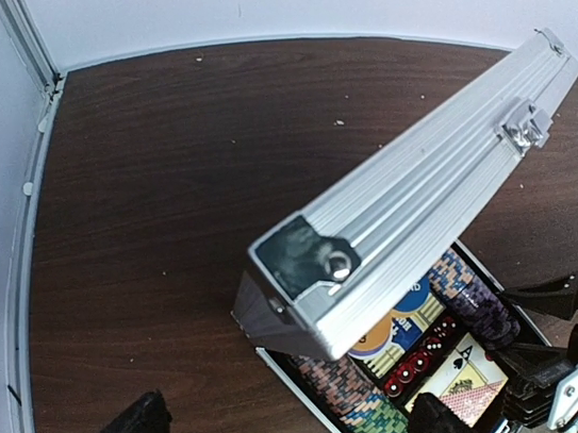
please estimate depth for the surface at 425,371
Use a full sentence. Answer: The range from the camera to the surface at 425,371 is 27.5 cm.
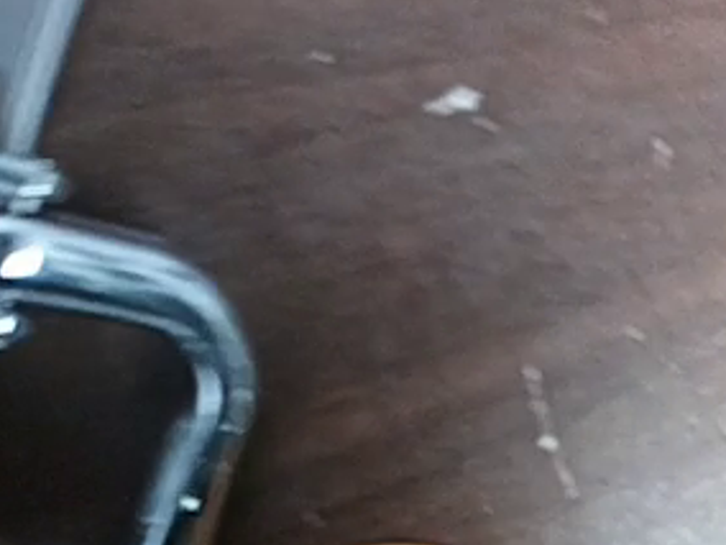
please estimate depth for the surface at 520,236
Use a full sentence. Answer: The range from the camera to the surface at 520,236 is 10.8 cm.
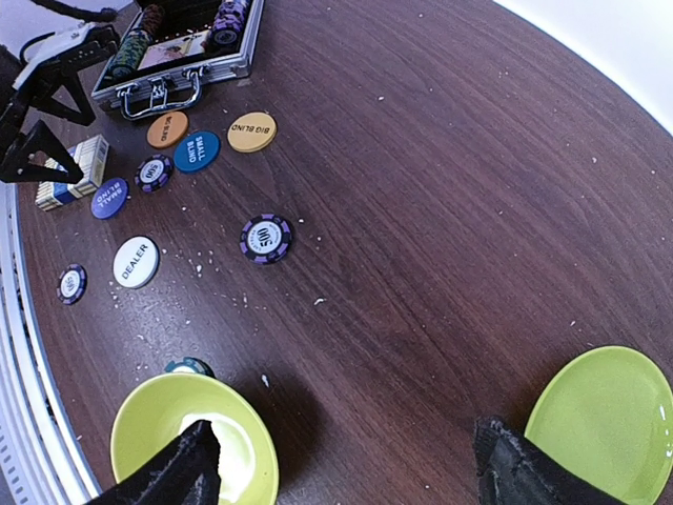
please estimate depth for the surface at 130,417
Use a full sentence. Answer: The range from the camera to the surface at 130,417 is 18.3 cm.
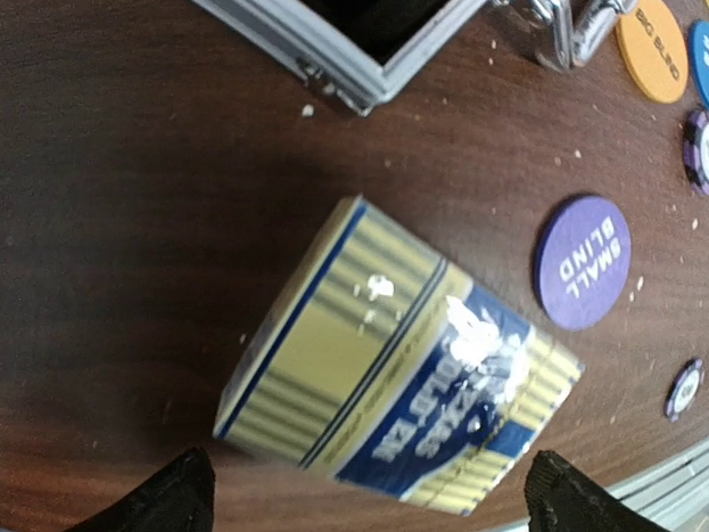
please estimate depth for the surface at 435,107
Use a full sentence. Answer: The range from the camera to the surface at 435,107 is 9.6 cm.
